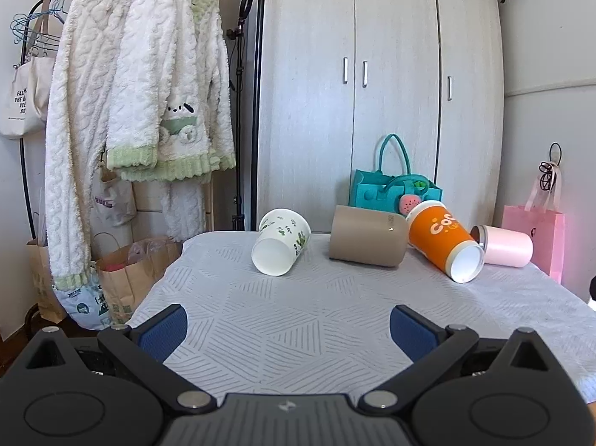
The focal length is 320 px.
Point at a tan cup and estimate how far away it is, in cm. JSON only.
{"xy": [365, 236], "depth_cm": 41.2}
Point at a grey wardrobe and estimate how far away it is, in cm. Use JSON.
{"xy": [355, 58], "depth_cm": 100.8}
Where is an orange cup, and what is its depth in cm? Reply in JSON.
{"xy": [435, 232], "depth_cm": 42.3}
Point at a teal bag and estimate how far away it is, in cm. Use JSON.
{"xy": [377, 190], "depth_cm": 94.8}
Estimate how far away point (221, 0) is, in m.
1.070
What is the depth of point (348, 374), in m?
0.227
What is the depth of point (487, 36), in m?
0.972
